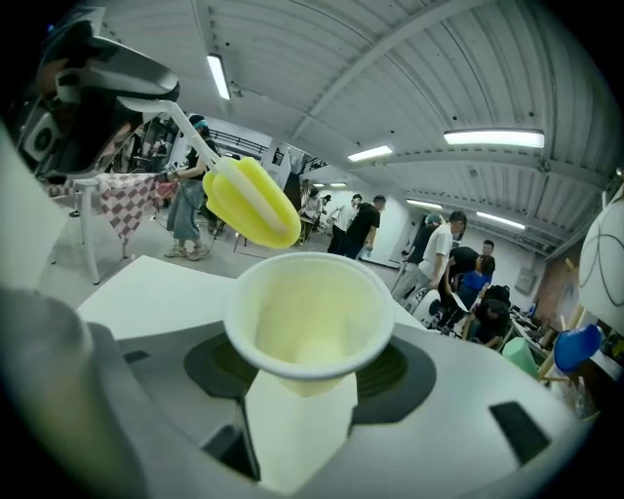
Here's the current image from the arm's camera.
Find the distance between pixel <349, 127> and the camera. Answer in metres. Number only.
2.50
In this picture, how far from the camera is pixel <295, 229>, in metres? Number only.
0.12
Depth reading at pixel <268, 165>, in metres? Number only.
3.82
